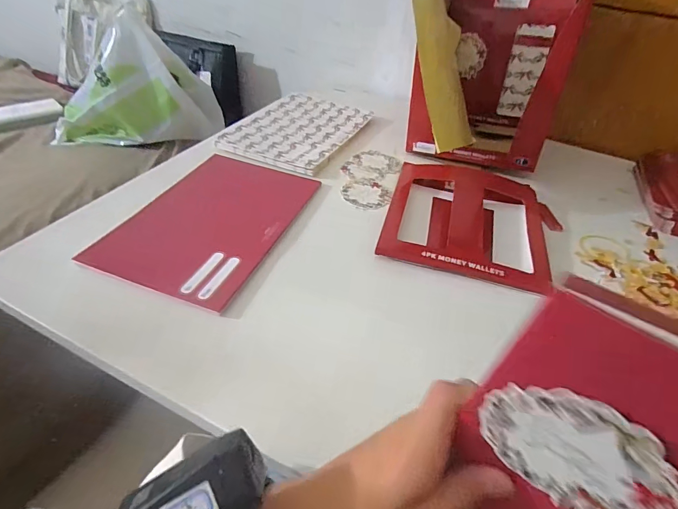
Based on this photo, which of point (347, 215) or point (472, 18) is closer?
point (347, 215)

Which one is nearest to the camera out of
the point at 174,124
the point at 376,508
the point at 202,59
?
the point at 376,508

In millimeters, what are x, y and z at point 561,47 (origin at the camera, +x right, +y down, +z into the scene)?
(287, -267, 495)

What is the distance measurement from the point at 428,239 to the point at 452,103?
25.5 cm

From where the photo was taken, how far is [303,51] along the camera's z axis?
2.970ft

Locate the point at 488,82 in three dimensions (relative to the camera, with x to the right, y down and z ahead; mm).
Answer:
(274, -314, 702)

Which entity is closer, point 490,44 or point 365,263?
point 365,263

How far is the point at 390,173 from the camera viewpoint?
0.592 metres

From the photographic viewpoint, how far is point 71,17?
97.8 cm

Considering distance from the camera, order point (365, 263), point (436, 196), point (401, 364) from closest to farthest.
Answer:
point (401, 364), point (365, 263), point (436, 196)

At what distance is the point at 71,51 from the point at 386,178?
98.6cm

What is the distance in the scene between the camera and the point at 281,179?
548 millimetres

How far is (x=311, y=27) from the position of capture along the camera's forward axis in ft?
2.943

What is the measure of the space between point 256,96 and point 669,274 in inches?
34.78

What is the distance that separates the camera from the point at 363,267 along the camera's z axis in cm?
43.0

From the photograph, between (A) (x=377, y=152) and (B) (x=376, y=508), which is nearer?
(B) (x=376, y=508)

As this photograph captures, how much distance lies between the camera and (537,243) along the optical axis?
470mm

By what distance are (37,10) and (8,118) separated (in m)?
0.593

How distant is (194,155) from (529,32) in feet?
1.904

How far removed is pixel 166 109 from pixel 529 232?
71.4cm

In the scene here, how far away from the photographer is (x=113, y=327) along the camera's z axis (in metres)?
0.374

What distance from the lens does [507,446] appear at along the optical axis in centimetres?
17.9

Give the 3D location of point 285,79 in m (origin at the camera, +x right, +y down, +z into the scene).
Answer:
(-0.131, -0.427, 0.935)
